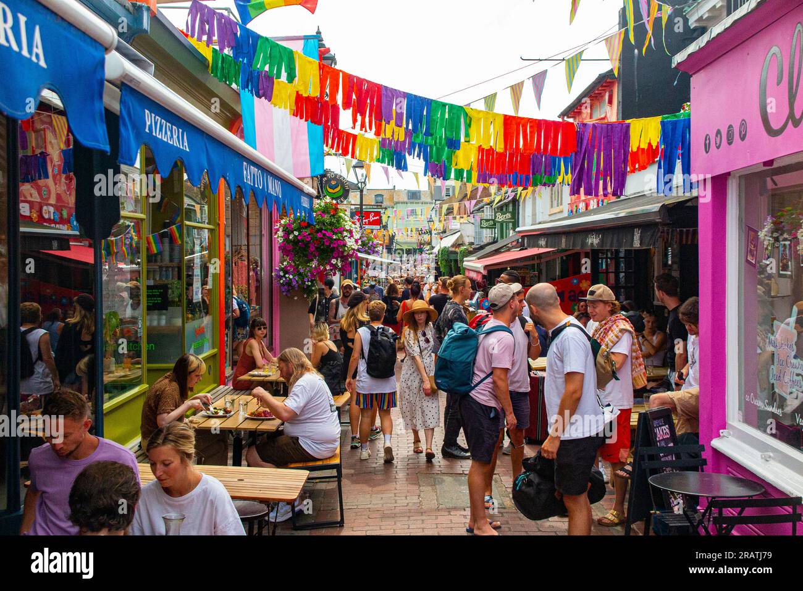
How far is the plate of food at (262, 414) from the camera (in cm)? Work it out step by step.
Endpoints: (247, 415), (273, 415)
Real span ~ 23.8 cm
Span in the image = 273 - 247 = 26 px
Focal length ~ 690 px
Distance from the camera = focal length * real span / span in the image = 690 * 23.8 / 26 = 631.6 cm
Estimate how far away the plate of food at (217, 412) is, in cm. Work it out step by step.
Endpoints: (201, 411), (233, 414)
Real span ~ 29.8 cm
Span in the image = sqrt((233 - 201)**2 + (414 - 411)**2) = 32 px
Distance from the camera = focal length * real span / span in the image = 690 * 29.8 / 32 = 642.6 cm
